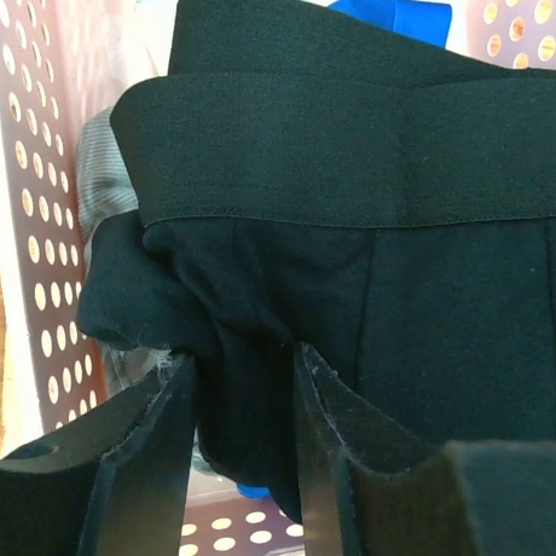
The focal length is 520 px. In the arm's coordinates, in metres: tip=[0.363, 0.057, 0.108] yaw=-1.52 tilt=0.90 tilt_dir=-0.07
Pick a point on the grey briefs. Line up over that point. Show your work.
Grey briefs: pixel (103, 169)
Spot straight below the gripper: (246, 355)
Error right in the picture ≈ -0.051 m
Error up in the picture ≈ 0.066 m
Picture right, in the arm's axes = (cos(yaw), sin(yaw)) = (cos(-1.52), sin(-1.52)) = (0.051, -0.999)
Picture up, in the arm's axes = (-sin(yaw), cos(yaw)) = (0.999, 0.051)
Move = error right · picture right + error up · picture up = -0.051 · (0.051, -0.999) + 0.066 · (0.999, 0.051) = (0.063, 0.054) m
Goal = tip + move = (0.363, 0.057) + (0.063, 0.054) = (0.426, 0.111) m
Length of the move = √(0.063² + 0.054²) = 0.083 m
Lined up already (within 0.02 m)? 0.083 ≥ 0.02, so no
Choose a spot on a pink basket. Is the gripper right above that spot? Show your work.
Pink basket: pixel (44, 243)
Spot straight below the gripper: (246, 355)
Error right in the picture ≈ -0.064 m
Error up in the picture ≈ 0.033 m
Picture right, in the arm's axes = (cos(yaw), sin(yaw)) = (cos(-1.52), sin(-1.52)) = (0.051, -0.999)
Picture up, in the arm's axes = (-sin(yaw), cos(yaw)) = (0.999, 0.051)
Move = error right · picture right + error up · picture up = -0.064 · (0.051, -0.999) + 0.033 · (0.999, 0.051) = (0.030, 0.066) m
Goal = tip + move = (0.363, 0.057) + (0.030, 0.066) = (0.393, 0.123) m
Length of the move = √(0.030² + 0.066²) = 0.072 m
Lined up (within 0.02 m)? 0.072 ≥ 0.02, so no
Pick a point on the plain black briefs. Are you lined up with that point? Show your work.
Plain black briefs: pixel (411, 243)
Spot straight below the gripper: (246, 355)
Error right in the picture ≈ 0.038 m
Error up in the picture ≈ 0.029 m
Picture right, in the arm's axes = (cos(yaw), sin(yaw)) = (cos(-1.52), sin(-1.52)) = (0.051, -0.999)
Picture up, in the arm's axes = (-sin(yaw), cos(yaw)) = (0.999, 0.051)
Move = error right · picture right + error up · picture up = 0.038 · (0.051, -0.999) + 0.029 · (0.999, 0.051) = (0.031, -0.036) m
Goal = tip + move = (0.363, 0.057) + (0.031, -0.036) = (0.394, 0.021) m
Length of the move = √(0.031² + (-0.036)²) = 0.048 m
Lined up (within 0.02 m)? 0.048 ≥ 0.02, so no
